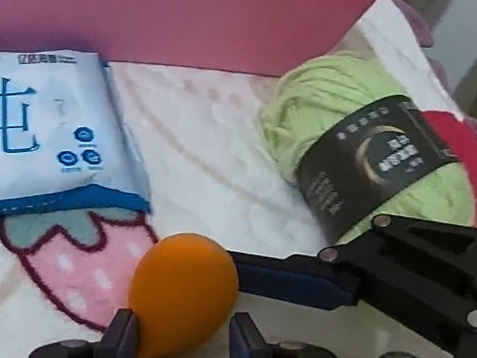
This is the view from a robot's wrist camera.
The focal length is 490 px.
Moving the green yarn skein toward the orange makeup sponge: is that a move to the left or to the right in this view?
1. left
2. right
1

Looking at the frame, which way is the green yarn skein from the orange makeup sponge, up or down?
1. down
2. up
2

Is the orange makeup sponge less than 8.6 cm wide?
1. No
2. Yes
2

